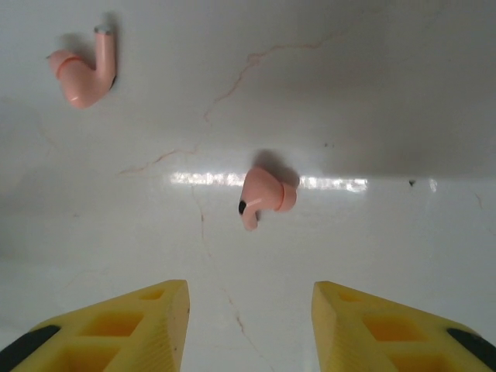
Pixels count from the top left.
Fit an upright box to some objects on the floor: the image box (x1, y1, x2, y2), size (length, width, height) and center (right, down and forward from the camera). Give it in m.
- pink wireless earbud: [239, 167, 297, 231], [0.025, 0.021, 0.016], [0.004, 0.004, 0.122] m

